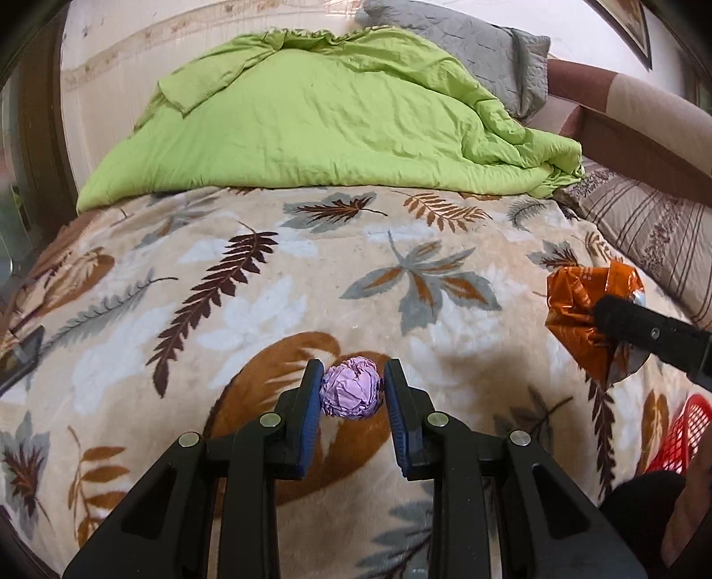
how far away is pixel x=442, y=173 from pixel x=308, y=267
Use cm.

35.8 cm

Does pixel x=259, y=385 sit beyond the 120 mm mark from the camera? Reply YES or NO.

YES

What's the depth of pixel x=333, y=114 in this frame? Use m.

0.477 m

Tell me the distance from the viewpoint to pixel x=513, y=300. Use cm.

24.9 cm

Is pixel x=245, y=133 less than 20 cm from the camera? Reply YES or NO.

NO

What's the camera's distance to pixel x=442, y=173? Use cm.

47.4 cm

